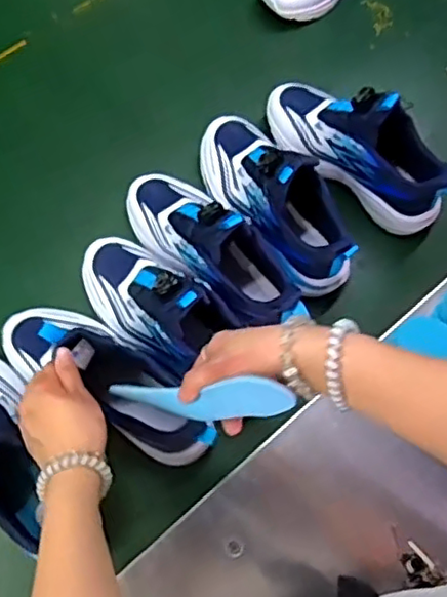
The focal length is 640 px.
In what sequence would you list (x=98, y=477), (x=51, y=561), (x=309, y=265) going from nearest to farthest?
1. (x=51, y=561)
2. (x=98, y=477)
3. (x=309, y=265)

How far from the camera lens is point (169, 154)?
0.83 meters

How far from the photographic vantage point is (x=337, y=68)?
0.86m

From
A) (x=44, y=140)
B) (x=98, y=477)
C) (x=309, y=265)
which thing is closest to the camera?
(x=98, y=477)

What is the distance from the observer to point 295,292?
0.65 meters

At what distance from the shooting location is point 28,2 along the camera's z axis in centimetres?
85.8

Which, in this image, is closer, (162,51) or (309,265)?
(309,265)

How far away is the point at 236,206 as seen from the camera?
74.0 cm

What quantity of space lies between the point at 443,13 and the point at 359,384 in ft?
2.15

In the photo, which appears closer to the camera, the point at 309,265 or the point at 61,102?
the point at 309,265

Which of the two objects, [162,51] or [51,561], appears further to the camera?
[162,51]

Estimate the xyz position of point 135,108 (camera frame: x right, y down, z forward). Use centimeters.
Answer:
(-11.8, -25.6, 86.1)

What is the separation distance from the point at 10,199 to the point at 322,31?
1.556 feet

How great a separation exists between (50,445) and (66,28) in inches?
23.55

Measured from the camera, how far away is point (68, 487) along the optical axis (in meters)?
0.48

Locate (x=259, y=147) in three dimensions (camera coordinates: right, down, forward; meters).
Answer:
(0.041, -0.172, 0.735)

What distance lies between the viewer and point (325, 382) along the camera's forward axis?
44.9 cm

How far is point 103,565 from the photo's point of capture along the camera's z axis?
45.2 centimetres

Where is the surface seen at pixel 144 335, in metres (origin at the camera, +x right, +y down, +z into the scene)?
(-0.085, 0.040, 0.680)

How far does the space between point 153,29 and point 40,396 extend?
0.58 m

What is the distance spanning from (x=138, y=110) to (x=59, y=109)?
104 millimetres

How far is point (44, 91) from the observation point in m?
0.84
